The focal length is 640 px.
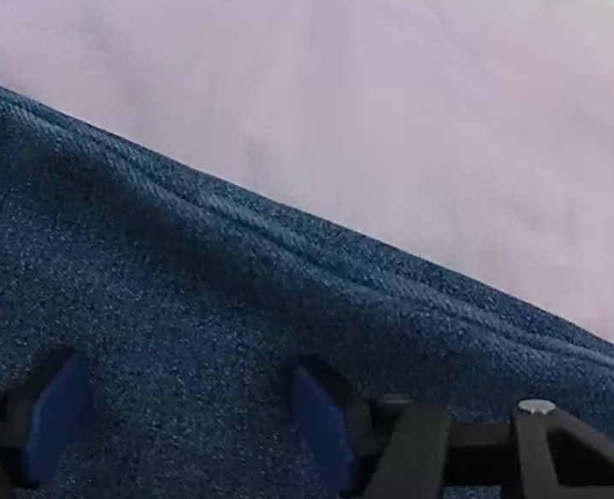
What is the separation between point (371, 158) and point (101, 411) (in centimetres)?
9.6

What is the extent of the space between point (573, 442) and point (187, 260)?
0.086 m

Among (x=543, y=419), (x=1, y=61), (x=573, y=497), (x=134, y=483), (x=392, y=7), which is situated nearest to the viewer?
(x=573, y=497)

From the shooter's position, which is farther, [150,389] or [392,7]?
[392,7]

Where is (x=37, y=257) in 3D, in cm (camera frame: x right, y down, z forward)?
(-5.9, 0.2, 13.2)

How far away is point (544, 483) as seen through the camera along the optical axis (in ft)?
0.236

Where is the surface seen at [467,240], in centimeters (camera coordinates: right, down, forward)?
(4.3, -0.2, 16.7)

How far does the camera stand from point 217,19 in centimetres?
18.5

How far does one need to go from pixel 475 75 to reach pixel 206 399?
133 mm

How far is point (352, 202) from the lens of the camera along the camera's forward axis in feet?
0.541

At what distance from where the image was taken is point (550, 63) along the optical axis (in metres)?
0.206

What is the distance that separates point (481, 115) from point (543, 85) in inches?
1.28

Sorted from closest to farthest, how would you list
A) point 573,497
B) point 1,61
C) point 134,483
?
point 573,497 < point 134,483 < point 1,61

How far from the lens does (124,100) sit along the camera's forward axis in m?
0.166

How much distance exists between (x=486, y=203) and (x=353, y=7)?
3.10 inches

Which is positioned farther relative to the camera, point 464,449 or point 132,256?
point 132,256

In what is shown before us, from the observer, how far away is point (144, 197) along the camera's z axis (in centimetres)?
13.6

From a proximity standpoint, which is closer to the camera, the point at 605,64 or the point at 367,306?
the point at 367,306

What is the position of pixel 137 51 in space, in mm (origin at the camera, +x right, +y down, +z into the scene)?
(-48, -58, 174)

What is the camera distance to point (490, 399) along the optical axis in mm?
136

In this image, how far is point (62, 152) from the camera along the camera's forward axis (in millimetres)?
136

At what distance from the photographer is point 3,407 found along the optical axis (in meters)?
0.089
